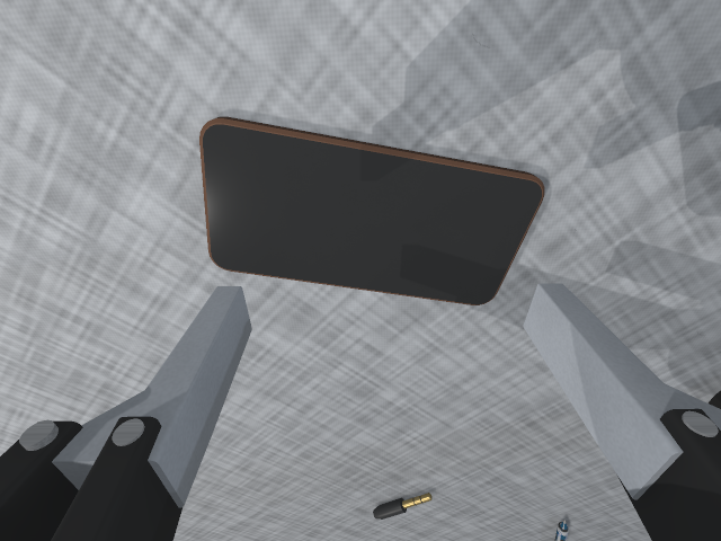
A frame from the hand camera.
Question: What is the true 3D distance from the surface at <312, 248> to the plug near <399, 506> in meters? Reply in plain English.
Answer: Around 0.283 metres, point to point.

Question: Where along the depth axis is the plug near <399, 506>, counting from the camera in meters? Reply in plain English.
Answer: Depth: 0.313 metres.

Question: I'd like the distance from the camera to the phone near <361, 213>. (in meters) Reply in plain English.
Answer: The phone near <361, 213> sits about 0.155 metres away.

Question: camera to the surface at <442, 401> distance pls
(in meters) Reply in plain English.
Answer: About 0.243 metres.

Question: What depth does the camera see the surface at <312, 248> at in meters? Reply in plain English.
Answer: About 0.165 metres from the camera.

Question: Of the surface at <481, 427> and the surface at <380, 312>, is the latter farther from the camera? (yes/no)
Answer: no

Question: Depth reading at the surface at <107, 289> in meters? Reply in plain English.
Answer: Roughly 0.187 metres.

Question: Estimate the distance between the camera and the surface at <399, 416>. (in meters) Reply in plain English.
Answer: The depth is 0.252 metres.

